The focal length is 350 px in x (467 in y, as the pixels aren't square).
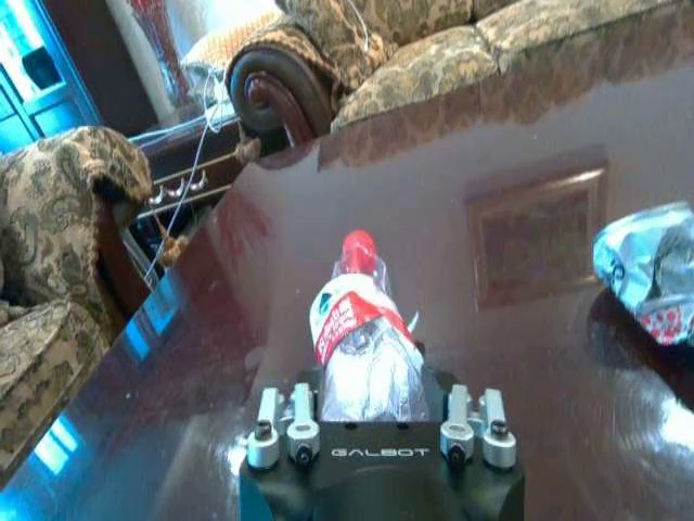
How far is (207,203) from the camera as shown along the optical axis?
1.42 meters

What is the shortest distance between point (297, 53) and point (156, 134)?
0.79 metres

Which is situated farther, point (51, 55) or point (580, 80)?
point (51, 55)

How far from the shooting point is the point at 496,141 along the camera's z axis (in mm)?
456

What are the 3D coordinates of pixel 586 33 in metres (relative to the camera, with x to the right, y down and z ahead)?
(0.594, -0.437, 0.884)

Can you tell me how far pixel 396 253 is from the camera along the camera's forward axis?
1.131 feet

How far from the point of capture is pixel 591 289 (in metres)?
0.24

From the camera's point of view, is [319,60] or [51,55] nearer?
[319,60]

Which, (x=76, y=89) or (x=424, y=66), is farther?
(x=76, y=89)

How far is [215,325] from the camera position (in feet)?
1.17

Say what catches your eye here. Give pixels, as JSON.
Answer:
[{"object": "bottle", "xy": [363, 347]}]

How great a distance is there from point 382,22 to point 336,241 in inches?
50.87

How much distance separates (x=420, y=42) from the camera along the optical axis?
4.468ft

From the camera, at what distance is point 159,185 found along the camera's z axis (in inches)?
55.56

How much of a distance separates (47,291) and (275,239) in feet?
2.26

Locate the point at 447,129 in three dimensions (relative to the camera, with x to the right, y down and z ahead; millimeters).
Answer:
(148, -154, 538)

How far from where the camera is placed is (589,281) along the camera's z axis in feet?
0.80

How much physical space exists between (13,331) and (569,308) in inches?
37.65
